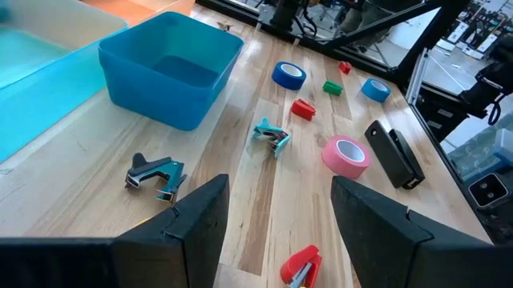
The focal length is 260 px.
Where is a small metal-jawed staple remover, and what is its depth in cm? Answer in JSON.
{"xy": [164, 168], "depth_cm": 24.4}
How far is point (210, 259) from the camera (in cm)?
8.0
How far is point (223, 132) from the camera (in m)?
0.335
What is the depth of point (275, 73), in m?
0.487
